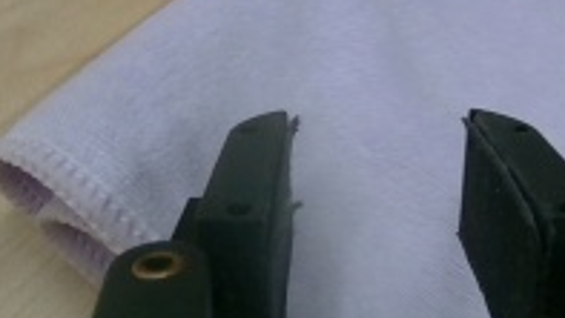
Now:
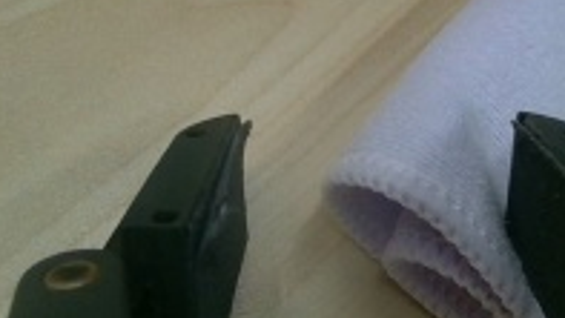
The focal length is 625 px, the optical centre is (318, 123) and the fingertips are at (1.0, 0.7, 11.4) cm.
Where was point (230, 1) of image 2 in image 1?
[55, 61]
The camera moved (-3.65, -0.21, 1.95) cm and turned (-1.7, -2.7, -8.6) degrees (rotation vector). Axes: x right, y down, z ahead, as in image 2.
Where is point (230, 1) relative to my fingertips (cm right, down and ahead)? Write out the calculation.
Same point in image 1: (55, 61)
Lens distortion: small
With the camera's turn undone = (55, 61) rotated by (1.7, 2.7, 8.6) degrees = (101, 8)
Parallax in x = 101 - 230 = -129 px
Pixels from centre = 101 - 318 = -217 px
Depth = (focal length · move right - pixels from centre · move ahead) / parallax = (625 · (-3.65) - (-217) · 1.95) / (-129) = (-2281.25 - (-423.15)) / (-129) = -1858.1 / (-129) = 14.4 cm
Right of the camera = (x - centre x) · depth / focal length = (230 - 318) · 14.4 / 625 = -2.0 cm
Down from the camera = (y - centre y) · depth / focal length = (1 - 123) · 14.4 / 625 = -2.8 cm
Offset = (right, down, depth) - fingertips = (-2.0, -2.8, 14.4) - (1.0, 0.7, 11.4) = (-3.0, -3.5, 3.0) cm
Between the fingers? no
